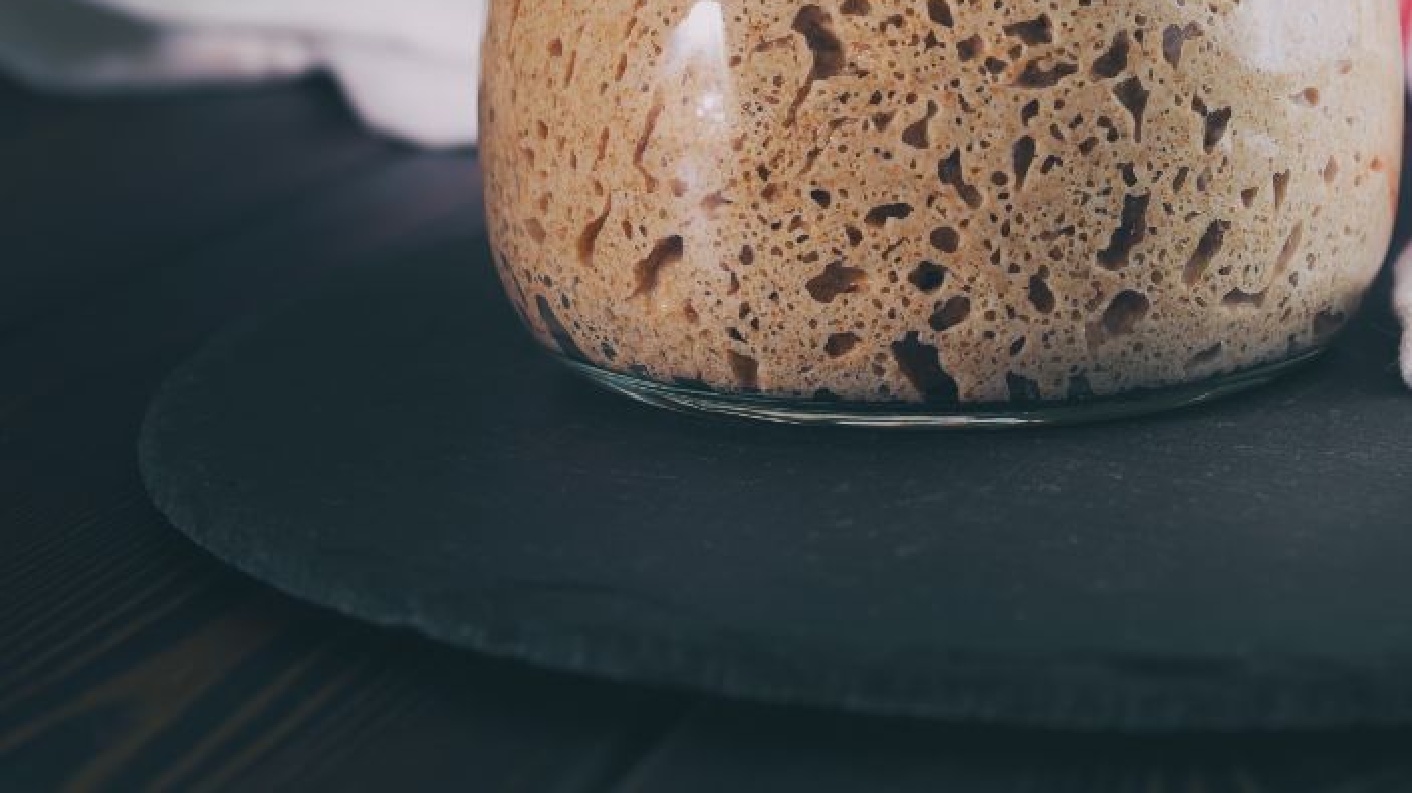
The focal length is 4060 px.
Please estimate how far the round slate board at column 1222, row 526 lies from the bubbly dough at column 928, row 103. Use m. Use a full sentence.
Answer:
distance from the round slate board at column 1222, row 526 to the bubbly dough at column 928, row 103 is roughly 0.05 metres
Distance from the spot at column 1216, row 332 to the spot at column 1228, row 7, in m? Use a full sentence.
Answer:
distance from the spot at column 1228, row 7 to the spot at column 1216, row 332 is roughly 0.04 metres
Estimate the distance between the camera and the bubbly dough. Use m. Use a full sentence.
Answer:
From the lens, the bubbly dough is about 0.43 metres away.
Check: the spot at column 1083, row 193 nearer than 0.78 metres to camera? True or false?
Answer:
True
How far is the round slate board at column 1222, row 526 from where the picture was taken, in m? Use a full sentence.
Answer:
The distance between the camera and the round slate board at column 1222, row 526 comes out to 0.42 metres.
